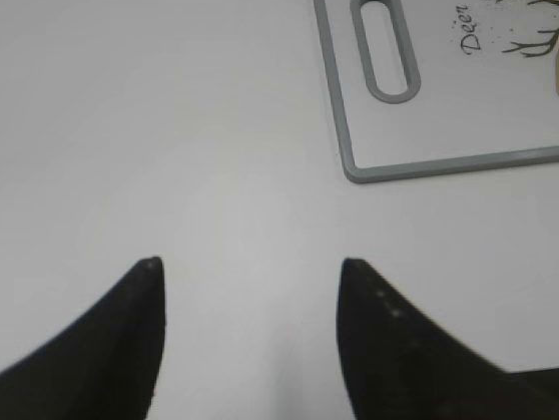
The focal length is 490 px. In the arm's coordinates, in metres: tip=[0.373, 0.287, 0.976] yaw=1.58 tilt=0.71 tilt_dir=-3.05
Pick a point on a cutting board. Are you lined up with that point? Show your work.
Cutting board: at (477, 106)
Spot straight below the gripper: (268, 328)
Gap right in the image ≈ 0.153 m
Gap up in the image ≈ 0.155 m
Image right, in the arm's axes = (cos(yaw), sin(yaw)) = (cos(1.58), sin(1.58)) = (-0.009, 1.000)
Image up, in the arm's axes = (-sin(yaw), cos(yaw)) = (-1.000, -0.009)
Move = gap right × image right + gap up × image up = 0.153 × (-0.009, 1.000) + 0.155 × (-1.000, -0.009) = (-0.156, 0.152) m
New position = tip + move = (0.373, 0.287) + (-0.156, 0.152) = (0.217, 0.439) m
Distance to move = √((-0.156)² + 0.152²) = 0.218 m
Lined up (within 0.02 m)? 0.218 ≥ 0.02, so no
